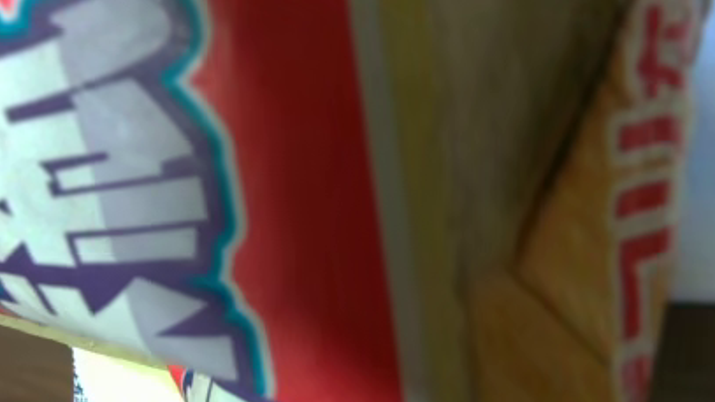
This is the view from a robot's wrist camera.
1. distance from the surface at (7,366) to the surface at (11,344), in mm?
13 millimeters
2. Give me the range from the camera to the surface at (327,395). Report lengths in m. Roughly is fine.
0.06 meters
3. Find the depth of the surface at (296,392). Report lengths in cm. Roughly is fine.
6 centimeters
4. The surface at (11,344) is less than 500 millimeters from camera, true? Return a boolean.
true
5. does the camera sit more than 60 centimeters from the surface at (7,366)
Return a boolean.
false
